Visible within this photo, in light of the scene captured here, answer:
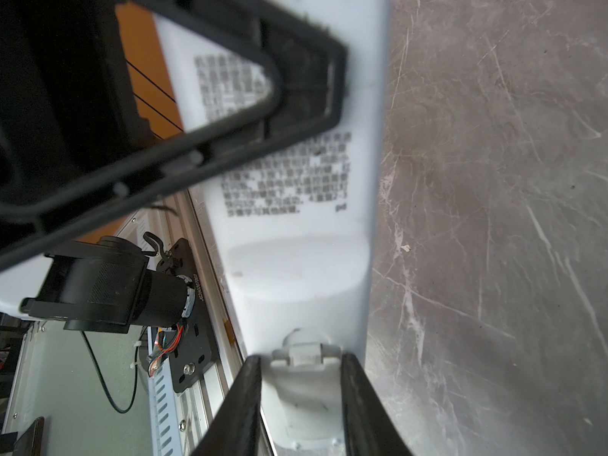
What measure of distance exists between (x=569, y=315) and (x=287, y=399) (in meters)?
0.183

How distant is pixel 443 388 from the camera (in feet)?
0.596

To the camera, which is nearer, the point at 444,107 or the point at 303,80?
the point at 303,80

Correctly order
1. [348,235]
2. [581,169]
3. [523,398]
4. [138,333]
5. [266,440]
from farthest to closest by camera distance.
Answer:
1. [138,333]
2. [266,440]
3. [581,169]
4. [523,398]
5. [348,235]

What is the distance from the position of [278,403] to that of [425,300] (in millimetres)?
148

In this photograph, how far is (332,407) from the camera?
10.5cm

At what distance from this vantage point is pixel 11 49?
4.5 cm

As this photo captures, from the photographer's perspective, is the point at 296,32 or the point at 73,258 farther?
the point at 73,258

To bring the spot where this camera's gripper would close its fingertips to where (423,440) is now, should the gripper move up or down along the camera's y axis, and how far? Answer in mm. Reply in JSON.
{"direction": "down", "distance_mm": 88}

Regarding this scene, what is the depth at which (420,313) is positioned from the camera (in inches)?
8.06

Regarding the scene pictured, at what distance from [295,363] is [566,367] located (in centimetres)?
17.6

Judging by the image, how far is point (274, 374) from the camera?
0.310 ft

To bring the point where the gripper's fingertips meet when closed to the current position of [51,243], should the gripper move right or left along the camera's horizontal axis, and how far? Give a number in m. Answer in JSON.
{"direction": "left", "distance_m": 0.048}

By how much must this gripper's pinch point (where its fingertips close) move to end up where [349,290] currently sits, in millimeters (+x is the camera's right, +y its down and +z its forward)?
(15, -29, -15)

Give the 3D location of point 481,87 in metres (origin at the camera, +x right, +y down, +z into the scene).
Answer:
(0.171, -0.127, 0.241)

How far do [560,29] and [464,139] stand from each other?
119 millimetres

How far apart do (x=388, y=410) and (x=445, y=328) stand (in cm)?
7.2

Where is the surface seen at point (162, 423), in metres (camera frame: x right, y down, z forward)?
(-0.167, 0.216, 0.309)

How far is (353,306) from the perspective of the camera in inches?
3.30

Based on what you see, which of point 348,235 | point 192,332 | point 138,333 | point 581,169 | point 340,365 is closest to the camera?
point 348,235

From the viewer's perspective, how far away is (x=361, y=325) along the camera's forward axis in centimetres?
8.9

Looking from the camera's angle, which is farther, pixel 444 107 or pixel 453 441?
pixel 444 107

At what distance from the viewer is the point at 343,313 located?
3.33 inches

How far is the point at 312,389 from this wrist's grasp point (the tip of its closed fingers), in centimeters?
1.0

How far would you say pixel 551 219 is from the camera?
18.1 centimetres

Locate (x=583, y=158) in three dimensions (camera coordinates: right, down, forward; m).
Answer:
(0.203, -0.047, 0.183)

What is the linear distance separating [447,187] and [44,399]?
732 millimetres
